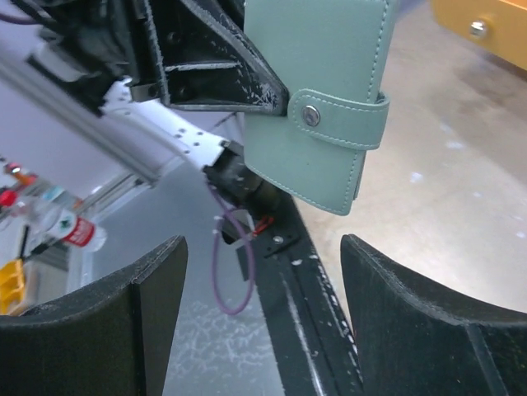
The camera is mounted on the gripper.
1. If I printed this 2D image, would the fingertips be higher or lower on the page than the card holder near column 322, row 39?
Lower.
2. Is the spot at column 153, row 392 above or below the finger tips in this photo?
Below.
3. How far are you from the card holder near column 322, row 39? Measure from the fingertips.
87 mm.
